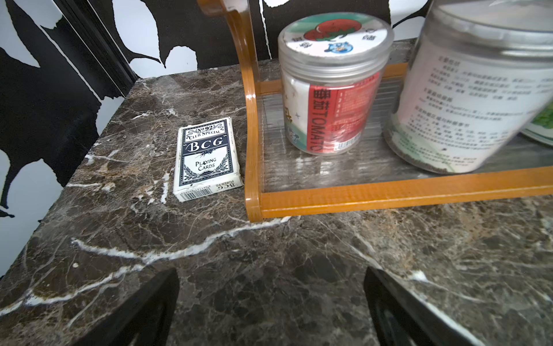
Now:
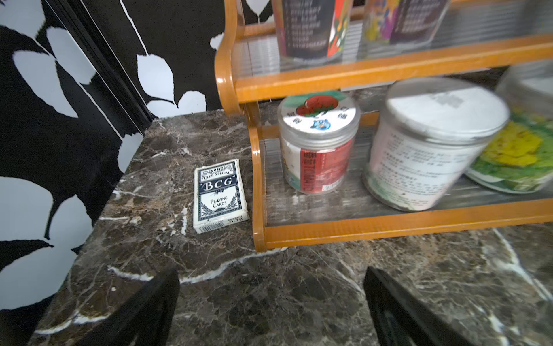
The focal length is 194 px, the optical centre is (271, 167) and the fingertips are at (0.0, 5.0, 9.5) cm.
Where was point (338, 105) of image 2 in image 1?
[362, 27]
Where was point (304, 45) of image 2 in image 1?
out of view
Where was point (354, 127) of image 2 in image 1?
[385, 52]
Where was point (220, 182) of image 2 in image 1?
[208, 142]
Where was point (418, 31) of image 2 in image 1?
out of view
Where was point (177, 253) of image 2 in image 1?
[155, 224]
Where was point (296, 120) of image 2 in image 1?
[304, 45]
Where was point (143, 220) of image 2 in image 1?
[116, 187]
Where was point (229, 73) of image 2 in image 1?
out of view
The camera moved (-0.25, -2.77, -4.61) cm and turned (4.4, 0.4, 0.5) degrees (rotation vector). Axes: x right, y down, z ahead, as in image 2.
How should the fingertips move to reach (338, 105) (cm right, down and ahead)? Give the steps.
In image 1: (362, 27)
Lens distortion: small
Corrected for the turn = (362, 27) rotated by (-4.4, -0.4, -0.5) degrees = (355, 48)
Shift in y = 48 - 105 = -57 px
Pixels from centre = 48 - 167 = -119 px
Depth = (focal length * move down - pixels from centre * move ahead) / shift = (194 * (-2.77) - (-119) * (-4.61)) / (-57) = (-537.38 - 548.59) / (-57) = -1085.97 / (-57) = 19.1 cm
Right of the camera ≈ 6.6 cm
Down from the camera ≈ -5.7 cm
Offset = (right, down, depth) - fingertips = (6.6, -5.7, 19.1) - (0.0, 5.0, 9.5) = (6.6, -10.7, 9.6) cm
Would closing now pinch that exact spot? no
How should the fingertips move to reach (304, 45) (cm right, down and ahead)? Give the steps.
In image 1: out of view, so can't triangulate
Depth by eye ≈ 13.9 cm
Right of the camera ≈ 2.3 cm
Down from the camera ≈ -8.2 cm
Offset = (right, down, depth) - fingertips = (2.3, -8.2, 13.9) - (0.0, 5.0, 9.5) = (2.3, -13.2, 4.4) cm
Would closing now pinch that exact spot? no
